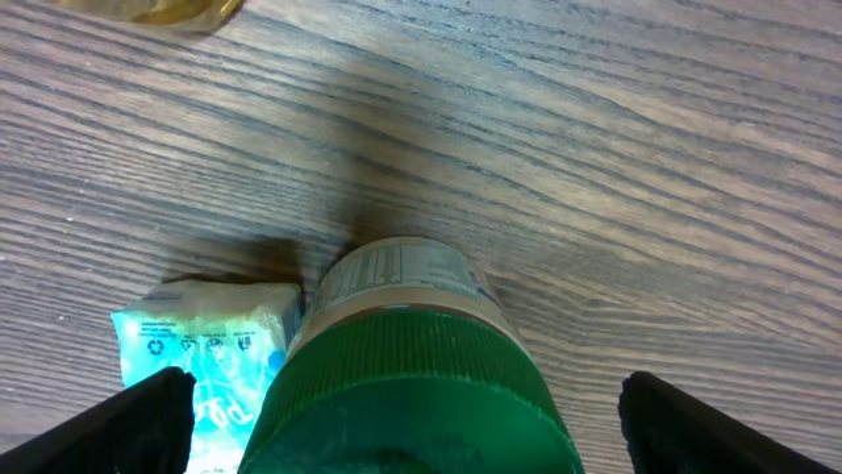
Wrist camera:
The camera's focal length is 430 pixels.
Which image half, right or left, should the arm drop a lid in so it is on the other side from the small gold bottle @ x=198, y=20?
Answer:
Right
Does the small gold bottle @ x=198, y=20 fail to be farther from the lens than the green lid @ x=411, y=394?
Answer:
No
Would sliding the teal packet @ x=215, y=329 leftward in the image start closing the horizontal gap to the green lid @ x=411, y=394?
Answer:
No
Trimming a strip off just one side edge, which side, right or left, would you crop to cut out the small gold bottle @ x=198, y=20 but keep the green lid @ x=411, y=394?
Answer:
Left
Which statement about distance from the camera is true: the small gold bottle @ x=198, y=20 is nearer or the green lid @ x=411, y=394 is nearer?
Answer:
The green lid is nearer
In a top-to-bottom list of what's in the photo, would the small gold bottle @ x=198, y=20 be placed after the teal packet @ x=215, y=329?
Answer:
No
